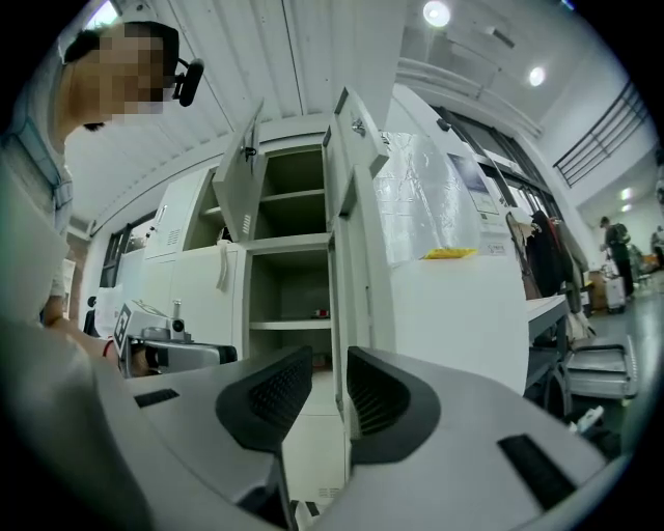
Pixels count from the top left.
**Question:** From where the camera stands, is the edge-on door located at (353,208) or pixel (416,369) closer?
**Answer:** Pixel (416,369)

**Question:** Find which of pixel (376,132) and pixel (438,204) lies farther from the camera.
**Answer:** Pixel (438,204)

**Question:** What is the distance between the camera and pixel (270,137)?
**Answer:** Approximately 45.7 inches

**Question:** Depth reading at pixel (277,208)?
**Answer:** Approximately 23.5 inches

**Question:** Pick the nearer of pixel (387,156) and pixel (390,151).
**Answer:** Pixel (387,156)

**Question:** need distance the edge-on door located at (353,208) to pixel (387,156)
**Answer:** Approximately 3.9 inches

